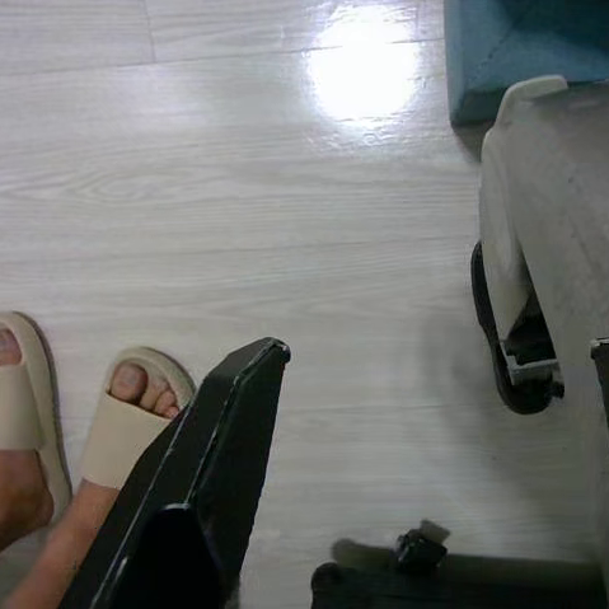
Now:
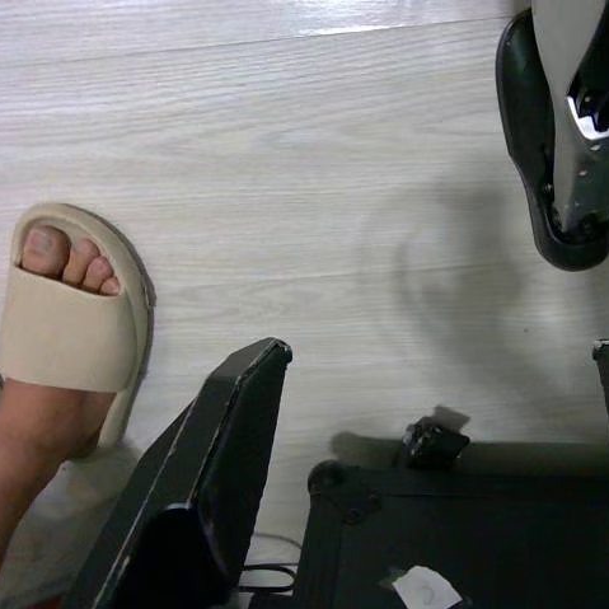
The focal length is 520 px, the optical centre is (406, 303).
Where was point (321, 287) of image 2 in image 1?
[333, 418]
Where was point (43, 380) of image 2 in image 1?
[113, 483]
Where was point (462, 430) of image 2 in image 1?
[443, 543]
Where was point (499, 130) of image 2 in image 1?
[470, 307]
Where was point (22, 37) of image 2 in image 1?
[141, 237]
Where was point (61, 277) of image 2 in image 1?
[138, 403]
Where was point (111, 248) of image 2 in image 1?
[178, 382]
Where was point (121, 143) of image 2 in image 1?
[196, 306]
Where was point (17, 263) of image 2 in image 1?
[107, 391]
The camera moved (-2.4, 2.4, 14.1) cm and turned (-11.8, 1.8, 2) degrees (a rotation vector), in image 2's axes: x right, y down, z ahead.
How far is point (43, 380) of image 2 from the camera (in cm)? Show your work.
Match in image 1: (113, 483)
Lens distortion: small
With the camera's turn undone = (113, 483) rotated by (11.8, -1.8, -2) degrees = (111, 382)
Disparity in x = 111 - 43 = 68 px
Pixels from centre = 111 - 406 = -295 px
Depth = (focal length · move right - pixels from centre · move ahead) / disparity = (520 · (-2.4) - (-295) · 14.1) / 68 = (-1248 - (-4159.5)) / 68 = 2911.5 / 68 = 42.8 cm
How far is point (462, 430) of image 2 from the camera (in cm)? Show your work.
Match in image 1: (443, 543)
Lens distortion: small
With the camera's turn undone = (443, 543) rotated by (11.8, -1.8, -2) degrees = (431, 421)
Disparity in x = 431 - 462 = -31 px
Pixels from centre = 431 - 406 = 25 px
Depth = (focal length · move right - pixels from centre · move ahead) / disparity = (520 · (-2.4) - 25 · 14.1) / (-31) = (-1248 - 352.5) / (-31) = -1600.5 / (-31) = 51.6 cm
